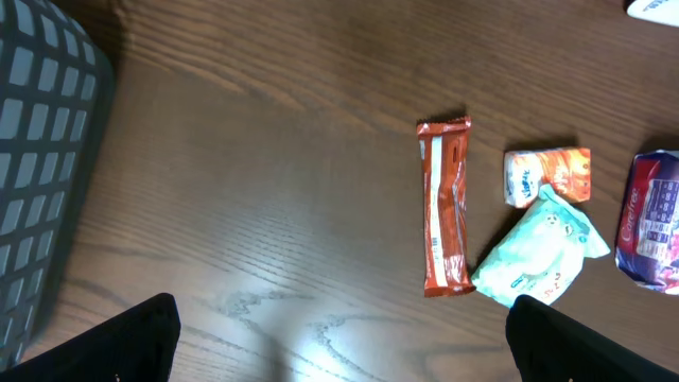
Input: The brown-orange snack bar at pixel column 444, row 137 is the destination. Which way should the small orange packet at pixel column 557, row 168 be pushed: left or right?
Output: left
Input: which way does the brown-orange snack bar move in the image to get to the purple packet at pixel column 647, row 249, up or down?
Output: down
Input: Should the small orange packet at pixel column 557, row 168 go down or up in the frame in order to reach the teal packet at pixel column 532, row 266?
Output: down
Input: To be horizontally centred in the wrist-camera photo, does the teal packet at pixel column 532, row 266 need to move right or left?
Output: left
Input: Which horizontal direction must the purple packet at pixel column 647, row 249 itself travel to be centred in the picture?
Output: left
